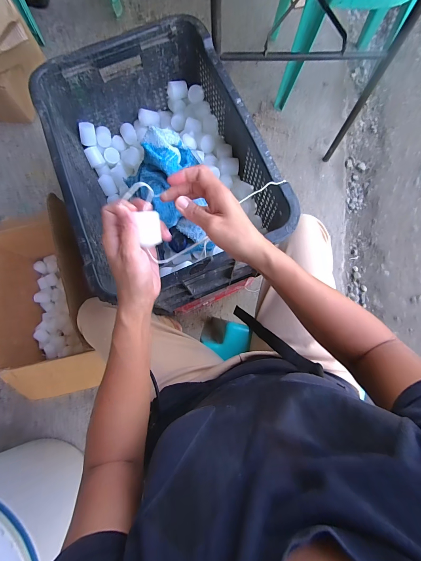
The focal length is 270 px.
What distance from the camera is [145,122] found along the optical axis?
0.689 meters

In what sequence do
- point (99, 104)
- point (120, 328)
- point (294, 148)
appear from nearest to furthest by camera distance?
1. point (120, 328)
2. point (99, 104)
3. point (294, 148)

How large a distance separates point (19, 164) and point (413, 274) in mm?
1712

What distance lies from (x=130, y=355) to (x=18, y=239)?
0.870 m

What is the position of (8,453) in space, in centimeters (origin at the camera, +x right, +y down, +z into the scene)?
(-70.5, 60.6, 92.5)

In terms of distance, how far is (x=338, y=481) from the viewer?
0.179 metres

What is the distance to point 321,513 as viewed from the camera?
168mm

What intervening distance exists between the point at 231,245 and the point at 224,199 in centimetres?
5.4

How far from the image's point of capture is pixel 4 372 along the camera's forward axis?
71.6 cm

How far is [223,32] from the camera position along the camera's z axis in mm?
1280

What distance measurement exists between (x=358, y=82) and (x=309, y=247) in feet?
3.846

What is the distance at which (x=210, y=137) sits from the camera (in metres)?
0.611

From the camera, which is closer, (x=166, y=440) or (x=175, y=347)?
(x=166, y=440)

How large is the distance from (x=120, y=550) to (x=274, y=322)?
0.409 metres

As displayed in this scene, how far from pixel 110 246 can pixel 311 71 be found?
4.626 ft

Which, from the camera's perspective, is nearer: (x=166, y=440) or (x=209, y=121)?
(x=166, y=440)

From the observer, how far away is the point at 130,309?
0.314 m

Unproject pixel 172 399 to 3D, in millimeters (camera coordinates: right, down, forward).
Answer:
(-59, 185, 412)

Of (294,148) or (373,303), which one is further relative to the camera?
(294,148)

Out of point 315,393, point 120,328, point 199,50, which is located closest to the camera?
point 315,393

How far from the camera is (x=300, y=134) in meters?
1.164

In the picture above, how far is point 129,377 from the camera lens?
33.2 cm

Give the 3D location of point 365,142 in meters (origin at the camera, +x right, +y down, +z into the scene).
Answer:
(0.675, -0.601, 1.152)
